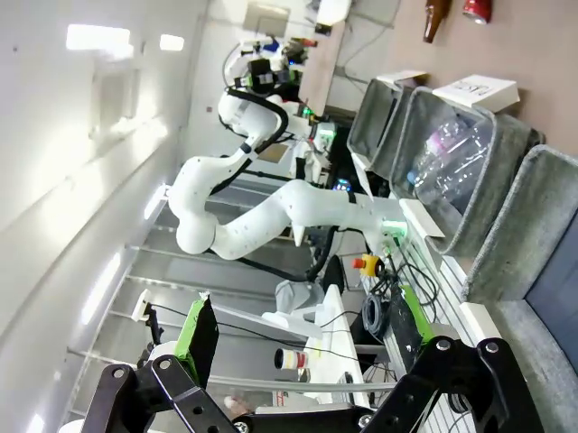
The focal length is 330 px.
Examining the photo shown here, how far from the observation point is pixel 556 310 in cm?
29.9

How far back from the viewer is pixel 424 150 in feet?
1.931

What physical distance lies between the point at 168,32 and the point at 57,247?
302.5 centimetres

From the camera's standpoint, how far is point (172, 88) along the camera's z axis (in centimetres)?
420.1

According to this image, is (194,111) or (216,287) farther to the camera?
(194,111)

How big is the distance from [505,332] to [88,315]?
3.398m

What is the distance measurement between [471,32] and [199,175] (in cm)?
78.2

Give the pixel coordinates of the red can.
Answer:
(477, 10)

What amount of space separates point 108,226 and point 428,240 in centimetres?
340.3

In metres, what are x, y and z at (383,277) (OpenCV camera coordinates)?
(0.309, 0.179, 1.033)

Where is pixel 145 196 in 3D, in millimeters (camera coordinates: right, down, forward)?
(-1933, -356, 4187)

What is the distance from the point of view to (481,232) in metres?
0.415

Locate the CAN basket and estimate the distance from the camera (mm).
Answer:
[515,226], 337 mm

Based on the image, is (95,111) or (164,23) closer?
(95,111)

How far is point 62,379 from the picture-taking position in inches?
86.19

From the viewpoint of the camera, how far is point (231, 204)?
5268 mm

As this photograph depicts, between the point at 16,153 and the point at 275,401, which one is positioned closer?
the point at 275,401

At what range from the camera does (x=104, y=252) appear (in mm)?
3079

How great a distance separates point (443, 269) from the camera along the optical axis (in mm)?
773
